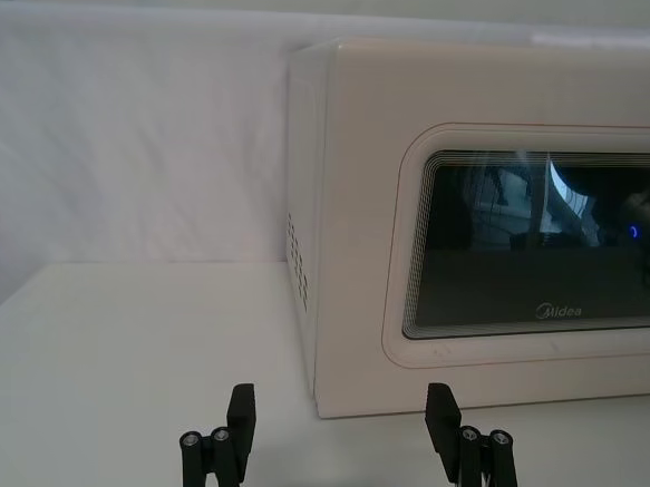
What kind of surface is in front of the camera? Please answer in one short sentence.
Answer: It is a plain, smooth white tabletop.
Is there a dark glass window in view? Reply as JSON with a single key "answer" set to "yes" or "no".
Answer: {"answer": "yes"}
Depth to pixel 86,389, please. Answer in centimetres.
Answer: roughly 33.3 centimeters
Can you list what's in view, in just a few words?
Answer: Microwave, white table, white backdrop, black gripper fingers
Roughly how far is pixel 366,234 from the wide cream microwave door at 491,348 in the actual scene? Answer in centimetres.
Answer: roughly 13.0 centimeters
